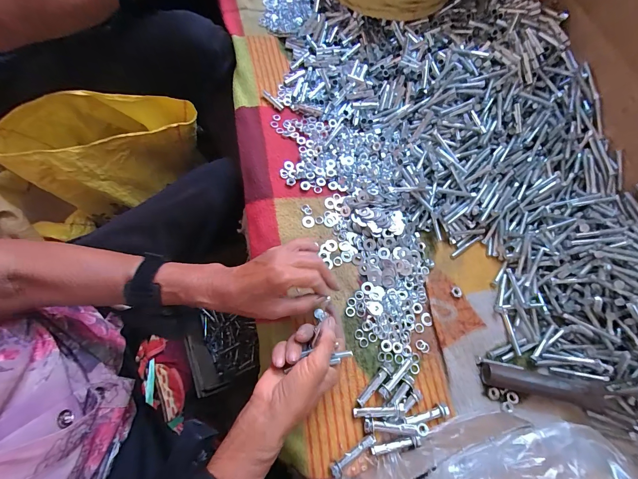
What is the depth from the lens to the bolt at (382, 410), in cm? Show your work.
Edges: (352, 415), (405, 410)
True span parallel to the image plane ≈ 6.0 cm
Span in the image = √((405 − 352)² + (415 − 410)²) = 53 px
Focal length ≈ 300 px
Depth = focal length × true span ÷ span in the image = 300 × 6.0 ÷ 53 = 34.0 cm
